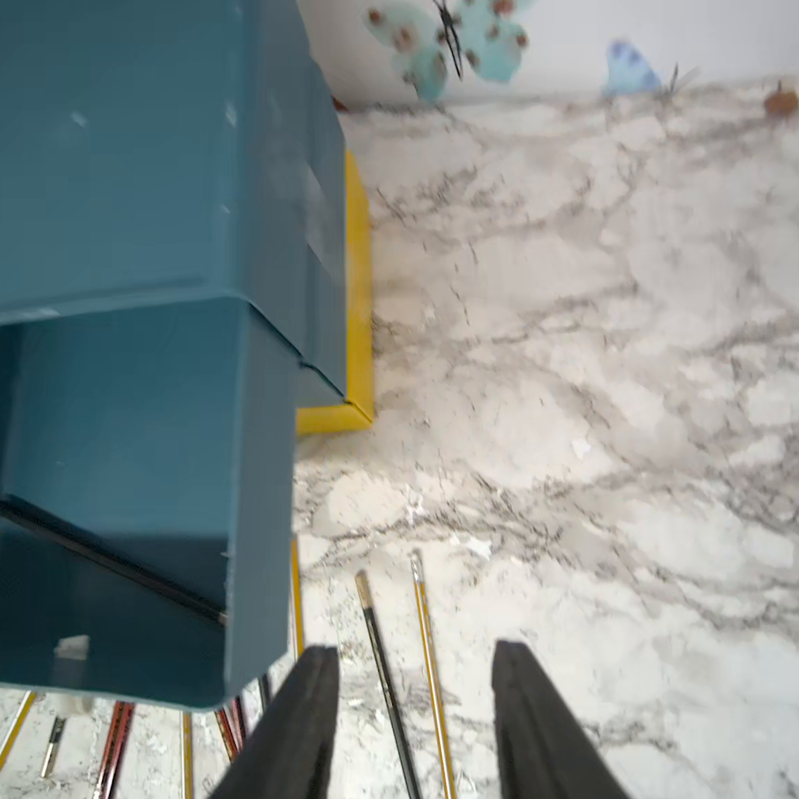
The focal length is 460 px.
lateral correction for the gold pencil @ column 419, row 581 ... right
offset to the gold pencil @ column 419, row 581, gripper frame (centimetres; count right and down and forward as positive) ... (1.1, 18.0, 20.2)
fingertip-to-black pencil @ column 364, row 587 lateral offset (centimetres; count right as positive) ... -3.2
